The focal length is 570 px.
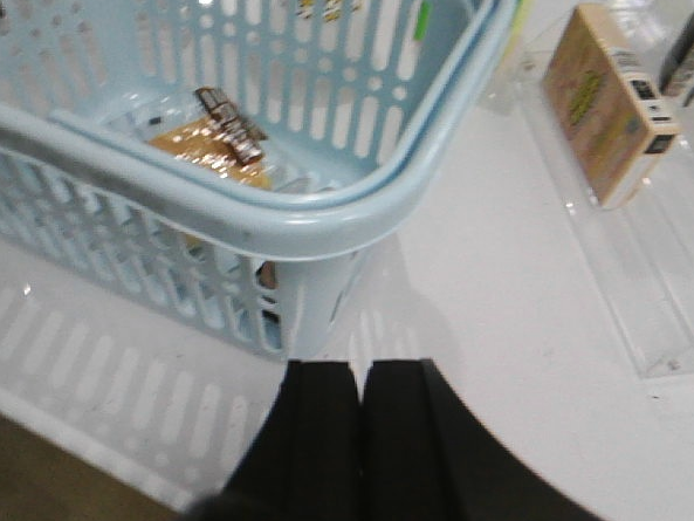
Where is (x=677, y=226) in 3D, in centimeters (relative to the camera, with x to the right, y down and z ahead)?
(26.7, -2.8, 46.8)

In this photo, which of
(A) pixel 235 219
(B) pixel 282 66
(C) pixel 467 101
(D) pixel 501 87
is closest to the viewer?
(A) pixel 235 219

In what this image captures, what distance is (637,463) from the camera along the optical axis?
0.36m

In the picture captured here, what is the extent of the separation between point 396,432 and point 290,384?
2.3 cm

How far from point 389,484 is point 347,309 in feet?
1.05

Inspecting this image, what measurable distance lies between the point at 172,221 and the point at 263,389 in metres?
0.18

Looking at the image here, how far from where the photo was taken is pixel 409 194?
0.712 feet

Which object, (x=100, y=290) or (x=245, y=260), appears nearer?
(x=245, y=260)

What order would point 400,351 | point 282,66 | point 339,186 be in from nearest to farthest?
point 400,351 → point 282,66 → point 339,186

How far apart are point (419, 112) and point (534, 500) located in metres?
0.19

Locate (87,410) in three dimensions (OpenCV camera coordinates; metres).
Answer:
(-0.153, 0.088, 0.346)

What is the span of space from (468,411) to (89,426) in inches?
12.20

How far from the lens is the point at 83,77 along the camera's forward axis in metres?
0.44

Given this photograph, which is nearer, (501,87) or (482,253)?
(482,253)

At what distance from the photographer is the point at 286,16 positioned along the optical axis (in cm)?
38.2

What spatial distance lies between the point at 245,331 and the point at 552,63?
37.2 cm

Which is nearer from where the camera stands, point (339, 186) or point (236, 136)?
point (236, 136)

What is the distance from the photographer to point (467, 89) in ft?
0.82

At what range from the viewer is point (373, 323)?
395 millimetres

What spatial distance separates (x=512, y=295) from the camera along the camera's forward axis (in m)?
0.42

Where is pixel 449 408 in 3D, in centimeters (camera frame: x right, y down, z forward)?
(1.6, 2.4, 9.3)

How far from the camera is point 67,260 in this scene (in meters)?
0.37

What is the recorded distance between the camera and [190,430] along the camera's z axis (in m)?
0.34
